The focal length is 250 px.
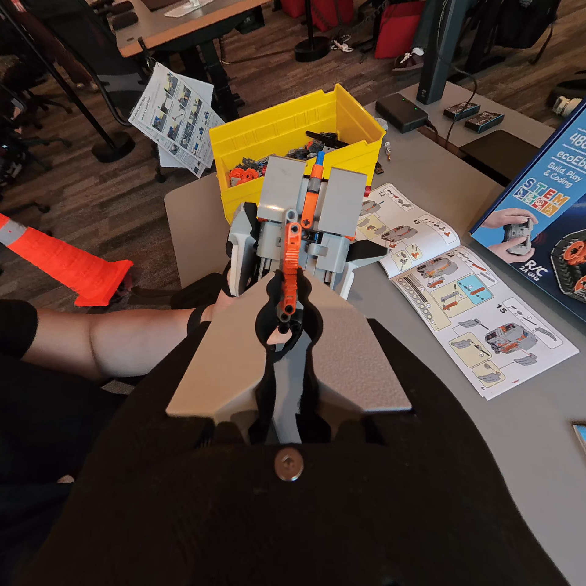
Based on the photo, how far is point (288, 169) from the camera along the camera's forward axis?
0.162 meters

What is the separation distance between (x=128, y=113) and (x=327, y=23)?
250.9 cm

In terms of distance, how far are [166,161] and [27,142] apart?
95.36 inches

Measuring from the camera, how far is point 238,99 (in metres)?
2.355

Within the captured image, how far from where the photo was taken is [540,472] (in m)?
0.241

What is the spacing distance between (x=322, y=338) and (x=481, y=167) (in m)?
0.570

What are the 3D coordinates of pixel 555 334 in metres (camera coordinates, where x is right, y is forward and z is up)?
(0.315, 0.295, -0.049)

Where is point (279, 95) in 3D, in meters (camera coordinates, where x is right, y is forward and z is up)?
(-0.130, 2.296, 1.843)

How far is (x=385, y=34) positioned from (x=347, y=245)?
2.989 metres

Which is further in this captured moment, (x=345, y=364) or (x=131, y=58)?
(x=131, y=58)

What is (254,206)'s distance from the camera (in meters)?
0.160

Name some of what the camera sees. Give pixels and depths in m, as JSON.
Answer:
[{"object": "blue box", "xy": [545, 206], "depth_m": 0.283}, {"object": "dark wood floor", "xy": [111, 206], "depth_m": 1.897}, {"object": "orange toothed strip", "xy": [291, 260], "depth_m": 0.150}, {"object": "orange cone", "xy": [63, 263], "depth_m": 1.211}, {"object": "open instruction booklet", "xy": [460, 285], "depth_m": 0.342}, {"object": "bare forearm", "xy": [127, 339], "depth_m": 0.329}]

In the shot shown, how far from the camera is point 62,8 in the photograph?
115.2cm

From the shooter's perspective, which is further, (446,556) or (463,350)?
(463,350)

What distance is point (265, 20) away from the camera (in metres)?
3.490

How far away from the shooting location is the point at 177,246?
0.500 meters

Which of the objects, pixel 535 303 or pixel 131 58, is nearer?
pixel 535 303

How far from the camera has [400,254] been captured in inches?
14.77
